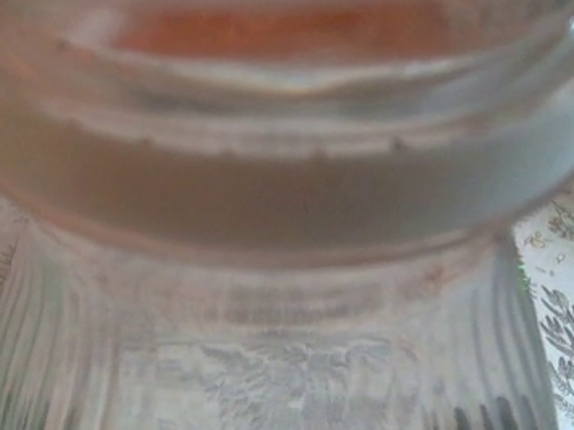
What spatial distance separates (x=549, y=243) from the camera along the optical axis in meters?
0.357

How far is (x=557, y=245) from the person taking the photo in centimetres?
35.7

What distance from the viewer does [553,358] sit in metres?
0.283

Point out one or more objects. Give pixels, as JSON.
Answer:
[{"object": "clear ribbed bottle", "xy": [274, 425]}]

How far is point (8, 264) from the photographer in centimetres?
28.8
